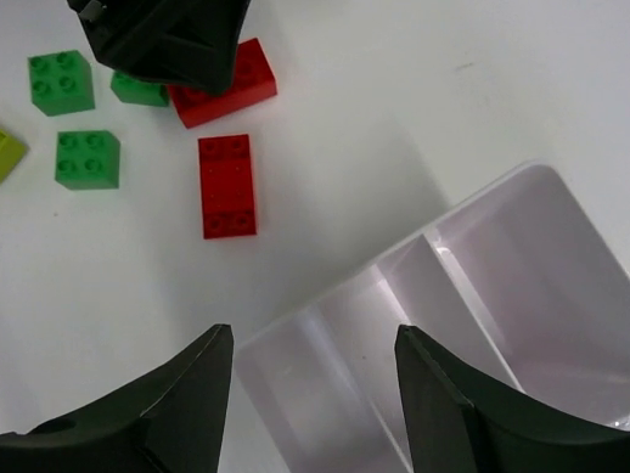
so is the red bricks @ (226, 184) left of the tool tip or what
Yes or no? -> yes
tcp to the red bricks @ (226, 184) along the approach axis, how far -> about 145 mm
